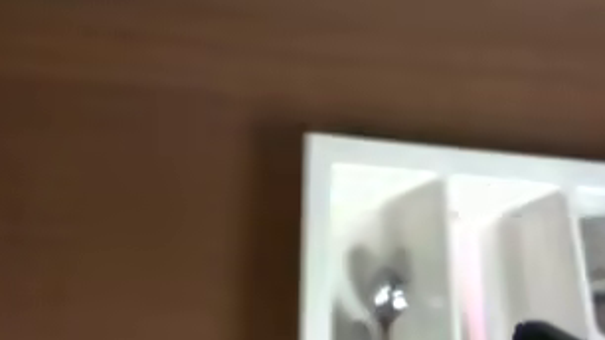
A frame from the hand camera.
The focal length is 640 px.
If I'm looking through this camera, how far away is the spot at (123, 16)?
Answer:
Approximately 51.6 centimetres.
For this image, is the spot at (410, 319) less than 23 centimetres away from the camera? (Y/N)
Answer:
N
Report the point-to-point distance between the spot at (410, 319) and the spot at (337, 281).
Answer:
It's about 5.3 centimetres.
From where this photo was taken, how far away is the spot at (337, 281)?
Answer:
Roughly 45.3 centimetres.
Please give distance of the spot at (123, 16) from the spot at (414, 317).
Answer:
Around 32.3 centimetres, point to point.
What's the depth of the spot at (147, 38) in this frame?
Answer:
It's about 51.0 centimetres away.
How far from the camera would you say the spot at (414, 317) is?
Answer:
Around 44.6 centimetres.
